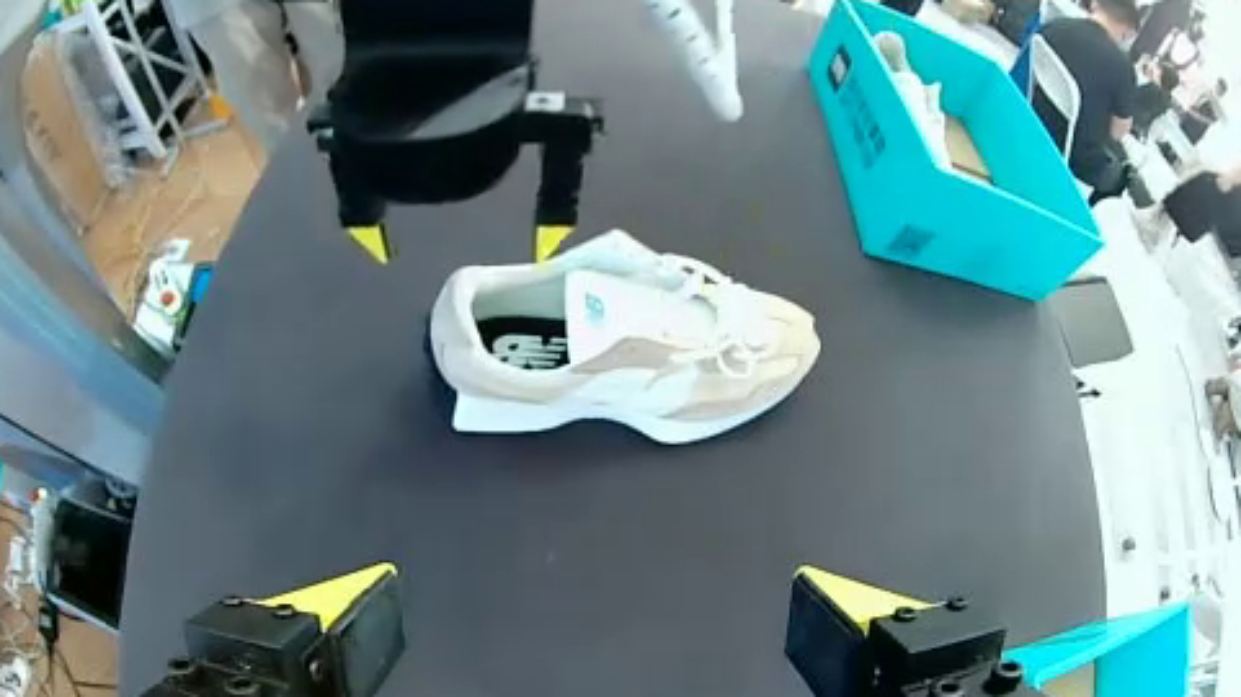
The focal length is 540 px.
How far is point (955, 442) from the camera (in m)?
0.433
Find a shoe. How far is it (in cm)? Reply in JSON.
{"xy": [630, 336], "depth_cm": 32.6}
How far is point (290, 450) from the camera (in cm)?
36.5
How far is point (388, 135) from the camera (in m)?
0.142
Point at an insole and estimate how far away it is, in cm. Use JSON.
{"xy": [522, 339], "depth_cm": 37.7}
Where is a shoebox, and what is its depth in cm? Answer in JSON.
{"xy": [999, 220], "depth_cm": 42.3}
